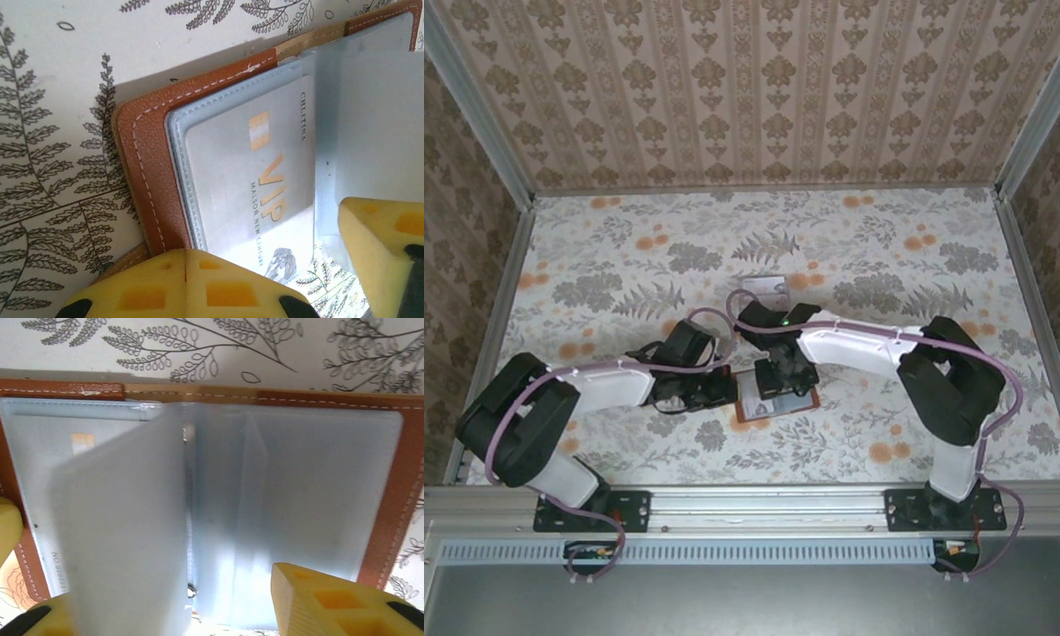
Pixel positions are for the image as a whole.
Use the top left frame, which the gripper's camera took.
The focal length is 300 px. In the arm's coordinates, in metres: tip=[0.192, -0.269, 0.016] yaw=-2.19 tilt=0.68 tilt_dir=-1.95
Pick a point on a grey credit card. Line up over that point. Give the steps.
Grey credit card: at (253, 168)
Spot straight below the gripper: (174, 255)
Error right in the image ≈ 0.025 m
Error up in the image ≈ 0.027 m
Image right, in the arm's axes = (cos(yaw), sin(yaw)) = (cos(-2.19), sin(-2.19)) = (-0.580, -0.814)
Image up, in the arm's axes = (-sin(yaw), cos(yaw)) = (0.814, -0.580)
Move = error right · image right + error up · image up = 0.025 · (-0.580, -0.814) + 0.027 · (0.814, -0.580) = (0.007, -0.036) m
New position = tip + move = (0.192, -0.269) + (0.007, -0.036) = (0.199, -0.305) m
Distance to move = √(0.007² + (-0.036)²) = 0.037 m
Lined up already (within 0.02 m)? 0.037 ≥ 0.02, so no
